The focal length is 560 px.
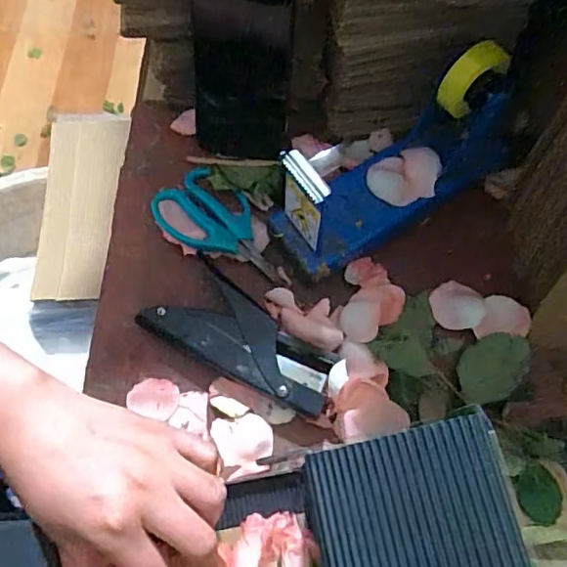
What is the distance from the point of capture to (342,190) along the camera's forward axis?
17.52 inches

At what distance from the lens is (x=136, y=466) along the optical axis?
0.306 metres

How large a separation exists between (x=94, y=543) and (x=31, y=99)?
5.092 ft

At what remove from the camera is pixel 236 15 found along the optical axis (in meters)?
0.428

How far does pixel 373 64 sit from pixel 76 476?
1.181 ft

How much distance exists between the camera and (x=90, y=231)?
60.0 centimetres

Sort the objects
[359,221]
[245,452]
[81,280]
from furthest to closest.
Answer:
1. [81,280]
2. [359,221]
3. [245,452]

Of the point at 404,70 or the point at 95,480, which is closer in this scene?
the point at 95,480

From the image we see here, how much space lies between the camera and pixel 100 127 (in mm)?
624

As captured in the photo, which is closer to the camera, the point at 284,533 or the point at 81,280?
the point at 284,533

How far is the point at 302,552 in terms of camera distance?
0.299 metres

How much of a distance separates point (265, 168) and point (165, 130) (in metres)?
0.103

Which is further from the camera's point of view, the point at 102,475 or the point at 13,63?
the point at 13,63

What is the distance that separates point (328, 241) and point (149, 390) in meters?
0.178

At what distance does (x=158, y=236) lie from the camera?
47.2 cm

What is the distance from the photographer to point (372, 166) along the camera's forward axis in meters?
0.450

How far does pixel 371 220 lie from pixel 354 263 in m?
0.037

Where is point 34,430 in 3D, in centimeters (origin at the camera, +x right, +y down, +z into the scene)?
(-13.6, 8.0, 30.4)

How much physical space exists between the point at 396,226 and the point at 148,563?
0.296 metres

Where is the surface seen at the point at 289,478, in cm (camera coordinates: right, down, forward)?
(0.4, 13.1, 37.4)

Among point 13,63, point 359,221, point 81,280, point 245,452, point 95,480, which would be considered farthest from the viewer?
point 13,63

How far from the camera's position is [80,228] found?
60.0cm

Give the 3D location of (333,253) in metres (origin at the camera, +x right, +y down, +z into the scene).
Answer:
(0.039, -0.023, 0.433)
